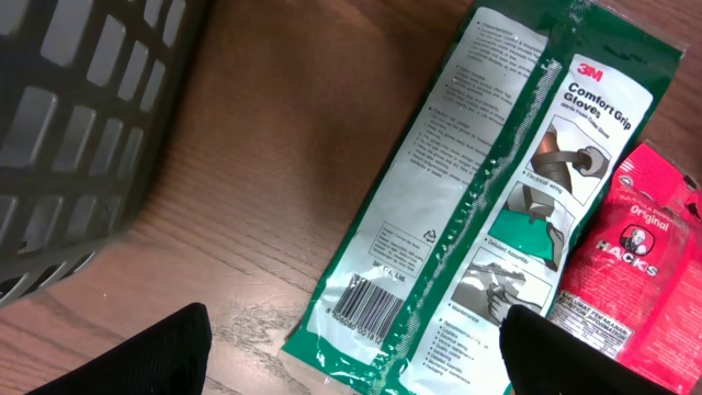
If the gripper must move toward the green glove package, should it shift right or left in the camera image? right
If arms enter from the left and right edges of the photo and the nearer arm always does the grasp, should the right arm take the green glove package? yes
